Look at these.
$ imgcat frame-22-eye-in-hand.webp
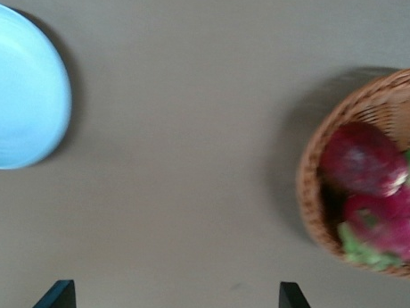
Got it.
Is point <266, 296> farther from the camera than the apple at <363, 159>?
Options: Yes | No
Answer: Yes
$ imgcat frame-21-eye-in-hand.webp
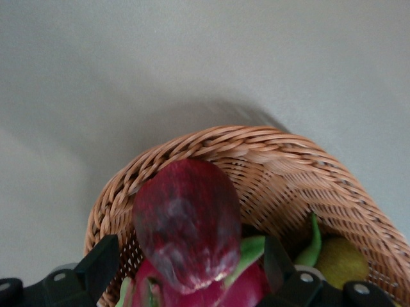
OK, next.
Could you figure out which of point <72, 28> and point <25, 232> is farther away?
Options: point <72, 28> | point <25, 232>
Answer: point <25, 232>
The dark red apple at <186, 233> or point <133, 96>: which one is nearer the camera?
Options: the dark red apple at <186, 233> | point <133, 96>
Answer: the dark red apple at <186, 233>
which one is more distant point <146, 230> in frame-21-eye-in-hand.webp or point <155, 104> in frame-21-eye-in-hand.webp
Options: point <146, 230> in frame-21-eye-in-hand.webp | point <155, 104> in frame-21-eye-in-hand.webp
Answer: point <155, 104> in frame-21-eye-in-hand.webp
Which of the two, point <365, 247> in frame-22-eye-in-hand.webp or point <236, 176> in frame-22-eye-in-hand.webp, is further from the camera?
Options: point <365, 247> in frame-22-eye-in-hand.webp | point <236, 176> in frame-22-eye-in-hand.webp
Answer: point <236, 176> in frame-22-eye-in-hand.webp
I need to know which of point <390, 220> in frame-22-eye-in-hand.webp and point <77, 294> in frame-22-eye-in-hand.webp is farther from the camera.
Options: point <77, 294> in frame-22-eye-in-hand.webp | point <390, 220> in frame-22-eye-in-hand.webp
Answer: point <77, 294> in frame-22-eye-in-hand.webp
